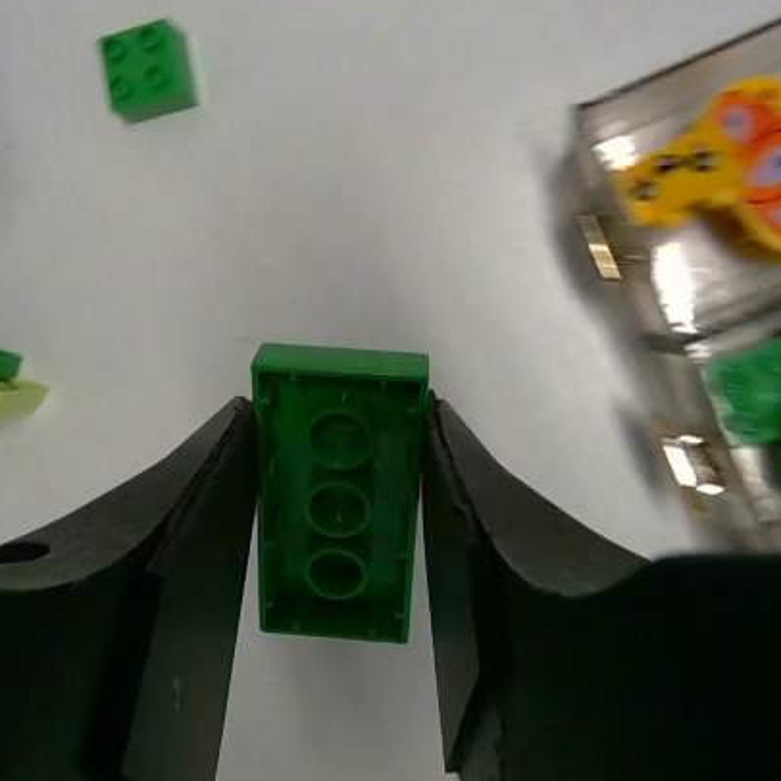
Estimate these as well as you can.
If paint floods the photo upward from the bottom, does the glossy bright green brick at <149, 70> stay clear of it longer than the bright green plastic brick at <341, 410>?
yes
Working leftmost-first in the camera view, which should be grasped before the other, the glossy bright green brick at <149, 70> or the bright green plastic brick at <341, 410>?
the glossy bright green brick
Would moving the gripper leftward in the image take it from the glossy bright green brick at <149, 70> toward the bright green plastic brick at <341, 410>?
no
